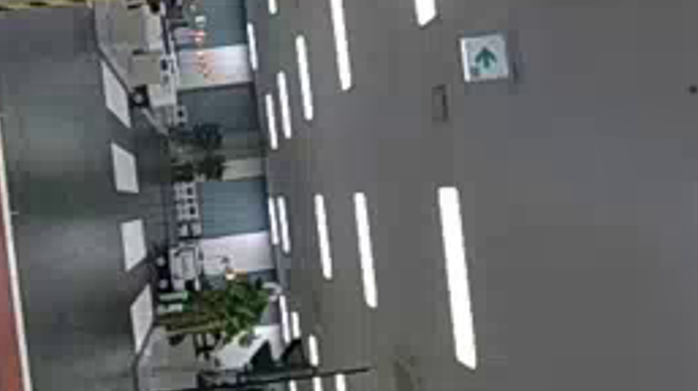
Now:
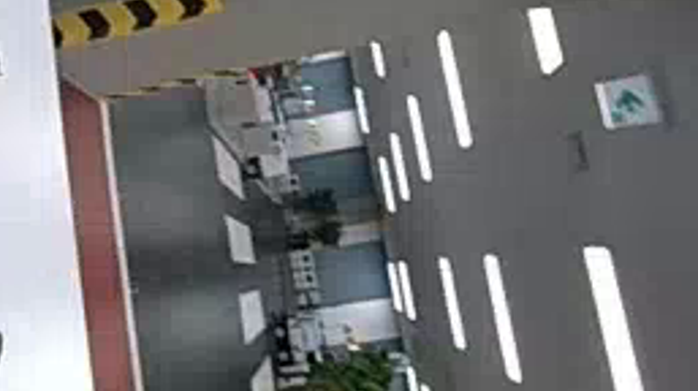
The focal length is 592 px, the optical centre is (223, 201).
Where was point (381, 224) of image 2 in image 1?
[264, 160]
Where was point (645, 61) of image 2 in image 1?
[502, 22]
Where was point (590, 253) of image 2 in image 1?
[443, 195]
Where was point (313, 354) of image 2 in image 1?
[192, 282]
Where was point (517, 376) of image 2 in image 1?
[374, 303]
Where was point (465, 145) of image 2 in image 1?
[345, 88]
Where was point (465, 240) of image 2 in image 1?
[340, 179]
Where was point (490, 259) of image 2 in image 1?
[359, 198]
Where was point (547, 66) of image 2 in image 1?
[422, 17]
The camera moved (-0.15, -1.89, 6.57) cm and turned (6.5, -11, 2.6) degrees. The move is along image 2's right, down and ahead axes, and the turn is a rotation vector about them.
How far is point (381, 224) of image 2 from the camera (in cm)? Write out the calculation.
Match in image 1: (264, 160)
Lens distortion: small
Without the rotation = (264, 160) rotated by (-6.5, 11, -2.6) degrees = (381, 223)
Disparity in y = 223 - 224 = -1 px, too small to triangulate
Depth by eye ≈ 1043.1 cm
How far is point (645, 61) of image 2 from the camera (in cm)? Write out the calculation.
Match in image 1: (502, 22)
Lens distortion: small
Without the rotation = (502, 22) rotated by (-6.5, 11, -2.6) degrees = (637, 61)
Disparity in x = 637 - 645 = -8 px, too small to triangulate
Depth by eye ≈ 284.9 cm
